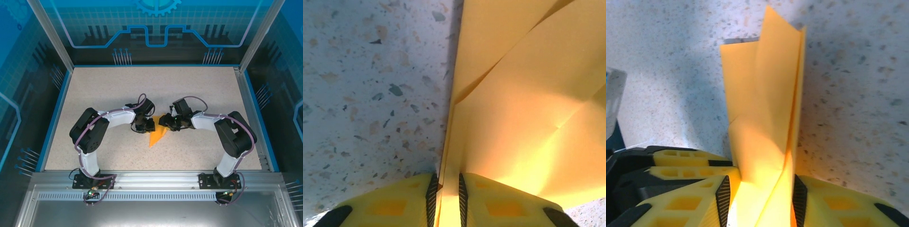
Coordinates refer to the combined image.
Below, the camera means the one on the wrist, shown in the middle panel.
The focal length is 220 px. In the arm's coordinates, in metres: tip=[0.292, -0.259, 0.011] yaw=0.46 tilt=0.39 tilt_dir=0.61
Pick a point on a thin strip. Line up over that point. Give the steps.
Thin strip: pixel (446, 185)
Going straight down, the gripper lands at: (447, 183)
Gap right in the picture ≈ 0.000 m
Gap up in the picture ≈ -0.001 m
Picture right, in the arm's axes = (cos(yaw), sin(yaw)) = (cos(0.46), sin(0.46)) = (0.896, 0.444)
Picture up, in the arm's axes = (-sin(yaw), cos(yaw)) = (-0.444, 0.896)
Move = gap right × picture right + gap up × picture up = 0.000 × (0.896, 0.444) + (-0.001) × (-0.444, 0.896) = (0.000, -0.001) m
New position = tip + move = (0.292, -0.259) + (0.000, -0.001) = (0.292, -0.260) m
Length of the move = √(0.000² + (-0.001)²) = 0.001 m
Lined up already (within 0.02 m)? 0.001 < 0.02, so yes
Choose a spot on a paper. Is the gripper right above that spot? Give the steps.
Paper: pixel (530, 108)
Going straight down, the gripper lands at: (447, 183)
Gap right in the picture ≈ 0.033 m
Gap up in the picture ≈ 0.031 m
Picture right, in the arm's axes = (cos(yaw), sin(yaw)) = (cos(0.46), sin(0.46)) = (0.896, 0.444)
Picture up, in the arm's axes = (-sin(yaw), cos(yaw)) = (-0.444, 0.896)
Move = gap right × picture right + gap up × picture up = 0.033 × (0.896, 0.444) + 0.031 × (-0.444, 0.896) = (0.016, 0.042) m
New position = tip + move = (0.292, -0.259) + (0.016, 0.042) = (0.308, -0.217) m
Length of the move = √(0.016² + 0.042²) = 0.045 m
Lined up (within 0.02 m)? 0.045 ≥ 0.02, so no
